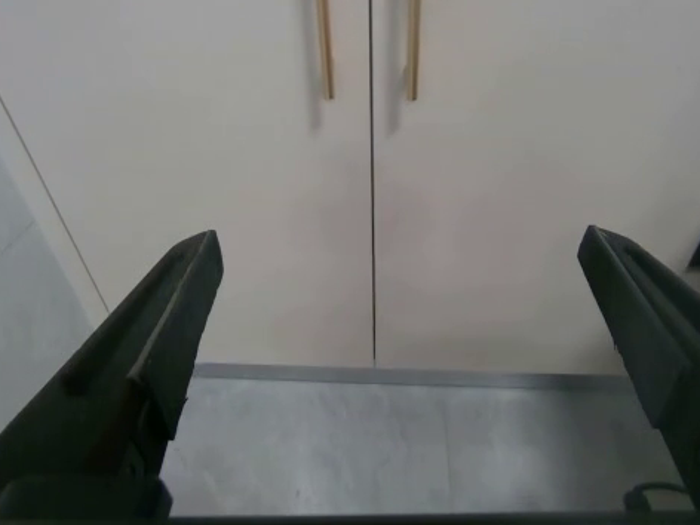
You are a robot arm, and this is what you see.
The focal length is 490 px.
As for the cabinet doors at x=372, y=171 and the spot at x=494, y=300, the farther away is the spot at x=494, y=300.
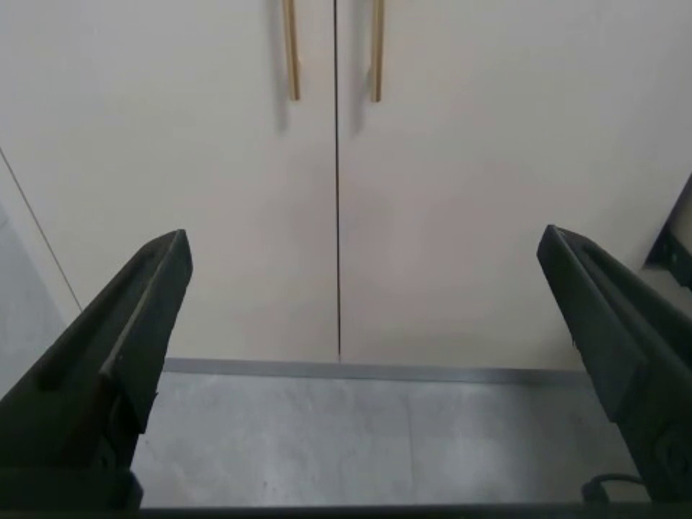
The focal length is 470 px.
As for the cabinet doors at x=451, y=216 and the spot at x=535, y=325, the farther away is the spot at x=535, y=325.
